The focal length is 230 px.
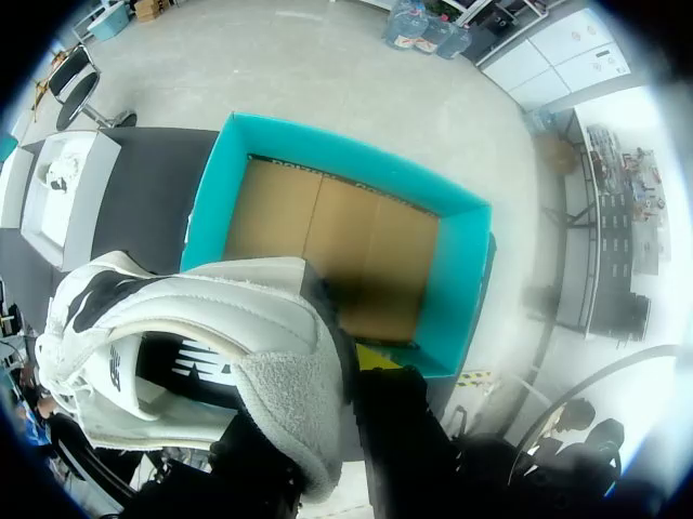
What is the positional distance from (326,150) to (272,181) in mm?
128

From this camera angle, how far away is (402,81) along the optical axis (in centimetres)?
124.3

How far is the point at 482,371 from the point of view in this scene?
153.5cm

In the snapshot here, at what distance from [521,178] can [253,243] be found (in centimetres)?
233.4

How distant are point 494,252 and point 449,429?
1.983 meters

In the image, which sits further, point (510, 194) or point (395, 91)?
point (510, 194)

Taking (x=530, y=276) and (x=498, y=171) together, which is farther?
(x=530, y=276)

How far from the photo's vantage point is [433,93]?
131.1 cm

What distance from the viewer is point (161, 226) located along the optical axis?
331 mm

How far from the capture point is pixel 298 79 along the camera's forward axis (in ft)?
3.538

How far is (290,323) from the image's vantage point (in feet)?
0.255

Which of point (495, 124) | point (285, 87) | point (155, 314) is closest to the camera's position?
point (155, 314)

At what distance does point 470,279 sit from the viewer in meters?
0.323

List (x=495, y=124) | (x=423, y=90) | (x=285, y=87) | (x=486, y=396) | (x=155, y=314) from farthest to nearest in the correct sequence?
1. (x=486, y=396)
2. (x=495, y=124)
3. (x=423, y=90)
4. (x=285, y=87)
5. (x=155, y=314)

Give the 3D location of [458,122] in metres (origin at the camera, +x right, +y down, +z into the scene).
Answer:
(0.929, -1.078, 1.368)

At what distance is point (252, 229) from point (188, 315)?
1.056 feet

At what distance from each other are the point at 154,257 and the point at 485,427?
307.9 cm

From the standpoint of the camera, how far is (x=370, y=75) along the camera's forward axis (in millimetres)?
1186

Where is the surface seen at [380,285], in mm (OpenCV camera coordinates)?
(77, 47, 422)

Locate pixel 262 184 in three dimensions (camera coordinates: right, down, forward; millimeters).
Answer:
(-133, -133, 366)

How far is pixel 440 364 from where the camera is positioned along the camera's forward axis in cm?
33.5

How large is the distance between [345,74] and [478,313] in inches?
61.05
